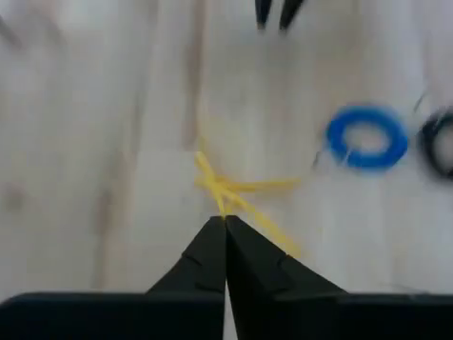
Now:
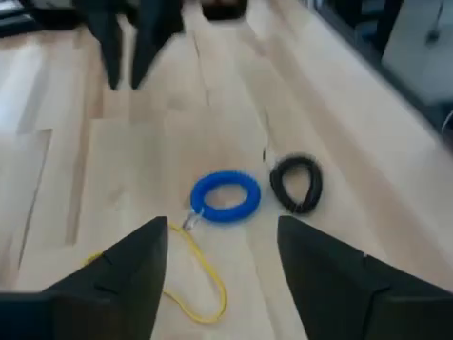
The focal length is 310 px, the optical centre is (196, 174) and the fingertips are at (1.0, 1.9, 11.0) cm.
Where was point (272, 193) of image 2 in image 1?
[418, 148]
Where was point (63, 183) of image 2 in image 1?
[174, 71]
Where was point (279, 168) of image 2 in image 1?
[435, 125]
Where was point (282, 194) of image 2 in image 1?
[431, 155]
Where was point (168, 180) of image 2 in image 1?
[298, 99]
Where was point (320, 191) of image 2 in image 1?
out of view
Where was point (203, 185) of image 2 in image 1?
[344, 117]
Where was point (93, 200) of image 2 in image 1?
[211, 105]
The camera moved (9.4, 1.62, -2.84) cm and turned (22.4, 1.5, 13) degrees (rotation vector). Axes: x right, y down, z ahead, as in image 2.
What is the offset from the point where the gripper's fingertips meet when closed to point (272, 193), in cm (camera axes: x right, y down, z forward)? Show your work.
Match in image 1: (418, 148)
Lens distortion: small
Without the rotation = (418, 148) rotated by (-22.4, -1.5, -13) degrees = (411, 221)
Parallax in x = 411 - 272 = 139 px
Pixels from centre = 411 - 196 = 215 px
Depth = (focal length * move right - pixels from centre * move ahead) / parallax = (310 * 9.4 - 215 * (-2.84)) / 139 = (2914 - (-610.6)) / 139 = 3524.6 / 139 = 25.4 cm
Right of the camera = (x - centre x) * depth / focal length = (272 - 196) * 25.4 / 310 = 6.2 cm
Down from the camera = (y - centre y) * depth / focal length = (193 - 174) * 25.4 / 310 = 1.6 cm
Offset = (right, down, depth) - fingertips = (6.2, 1.6, 25.4) - (1.0, 1.9, 11.0) = (5.2, -0.3, 14.4) cm
Between the fingers? no
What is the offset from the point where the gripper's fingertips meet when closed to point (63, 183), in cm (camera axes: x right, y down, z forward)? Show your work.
Match in image 1: (174, 71)
Lens distortion: small
Without the rotation = (174, 71) rotated by (-22.4, -1.5, -13) degrees = (159, 203)
Parallax in x = 159 - 63 = 96 px
Pixels from centre = 159 - 196 = -37 px
Depth = (focal length * move right - pixels from centre * move ahead) / parallax = (310 * 9.4 - (-37) * (-2.84)) / 96 = (2914 - 105.08) / 96 = 2808.92 / 96 = 29.3 cm
Right of the camera ≈ -12.7 cm
Down from the camera ≈ 0.9 cm
Offset = (right, down, depth) - fingertips = (-12.7, 0.9, 29.3) - (1.0, 1.9, 11.0) = (-13.7, -1.0, 18.3) cm
Between the fingers? no
